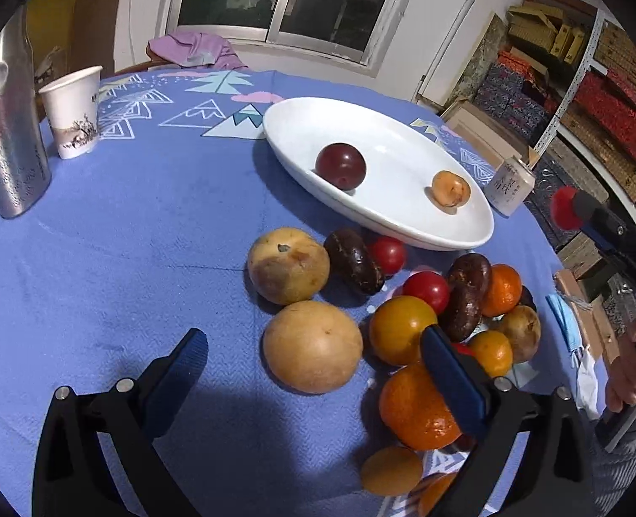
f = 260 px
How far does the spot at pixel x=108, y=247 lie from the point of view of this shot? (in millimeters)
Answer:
124
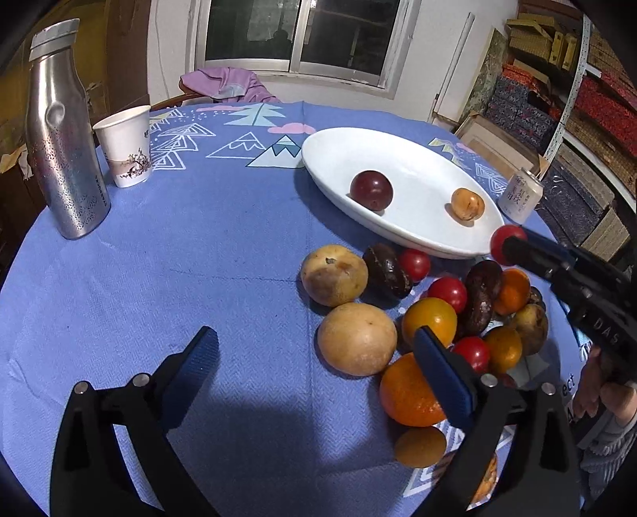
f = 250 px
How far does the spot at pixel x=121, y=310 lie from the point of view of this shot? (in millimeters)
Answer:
130
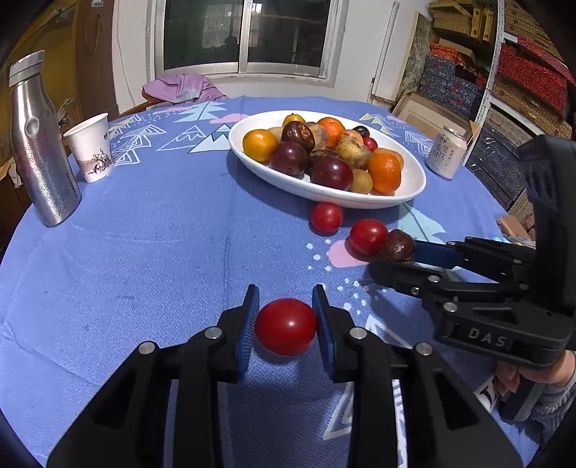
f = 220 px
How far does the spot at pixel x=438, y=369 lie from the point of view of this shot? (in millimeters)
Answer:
51
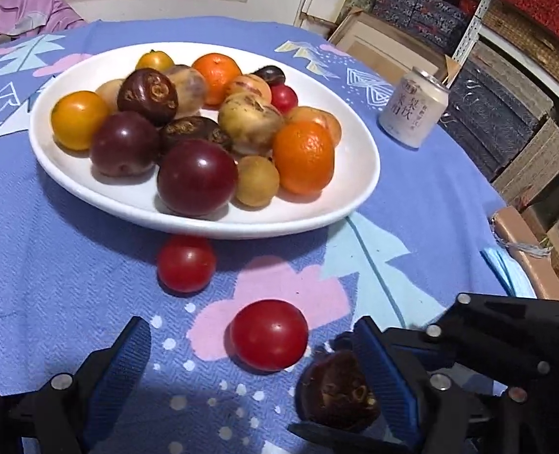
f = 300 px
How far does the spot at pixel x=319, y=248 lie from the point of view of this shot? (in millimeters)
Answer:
185
